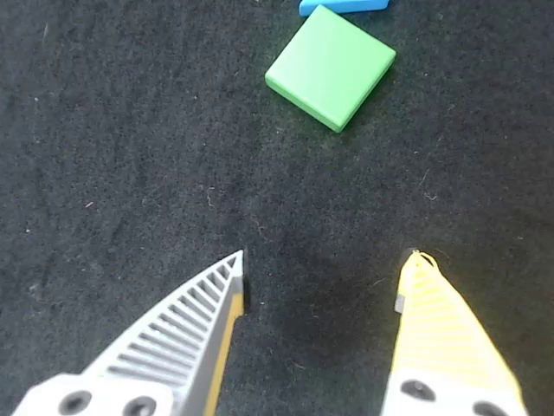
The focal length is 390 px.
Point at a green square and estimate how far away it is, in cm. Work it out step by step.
Location: (331, 65)
Opposite edges: (299, 106), (359, 28)
Span in pixels = √((359 - 299)² + (106 - 28)²) = 98 px
Actual span ≈ 3.6 cm
Distance = focal length · actual span / span in pixels = 390 · 3.6 / 98 = 14.3 cm
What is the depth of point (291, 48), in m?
0.150
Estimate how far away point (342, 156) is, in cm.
14.9
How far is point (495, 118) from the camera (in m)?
0.145
